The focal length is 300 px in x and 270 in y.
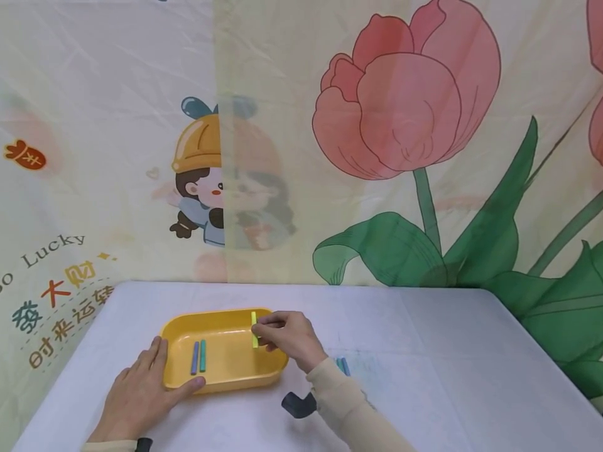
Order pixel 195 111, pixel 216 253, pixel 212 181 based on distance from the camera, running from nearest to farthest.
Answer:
pixel 195 111 → pixel 212 181 → pixel 216 253

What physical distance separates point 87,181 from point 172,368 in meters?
0.44

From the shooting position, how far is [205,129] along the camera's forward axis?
514 millimetres

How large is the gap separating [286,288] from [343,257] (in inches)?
7.31

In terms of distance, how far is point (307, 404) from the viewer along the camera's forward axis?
433 millimetres

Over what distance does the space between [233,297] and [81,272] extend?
37.1cm

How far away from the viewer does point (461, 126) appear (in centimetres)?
52.9

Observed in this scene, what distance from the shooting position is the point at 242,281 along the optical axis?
76.8 centimetres

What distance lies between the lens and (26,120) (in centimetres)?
44.8

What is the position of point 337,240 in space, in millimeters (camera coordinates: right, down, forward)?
(82, 38, 696)

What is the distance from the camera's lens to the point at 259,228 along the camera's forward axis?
64.7 centimetres

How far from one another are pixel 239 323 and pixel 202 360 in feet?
0.40

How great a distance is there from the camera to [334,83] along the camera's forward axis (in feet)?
1.50

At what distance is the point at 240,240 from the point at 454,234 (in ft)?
1.58

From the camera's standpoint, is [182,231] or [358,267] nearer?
[182,231]

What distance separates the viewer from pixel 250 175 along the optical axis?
56.2 cm

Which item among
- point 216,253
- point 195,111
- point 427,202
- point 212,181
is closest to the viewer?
point 195,111

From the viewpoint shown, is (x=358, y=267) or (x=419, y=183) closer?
(x=419, y=183)

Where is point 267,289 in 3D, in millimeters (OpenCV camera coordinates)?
(-93, 189, 785)

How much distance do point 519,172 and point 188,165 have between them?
639 millimetres

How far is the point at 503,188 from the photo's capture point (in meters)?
0.63

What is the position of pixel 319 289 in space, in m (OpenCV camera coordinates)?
(0.046, 0.190, 0.802)

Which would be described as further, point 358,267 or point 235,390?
point 358,267
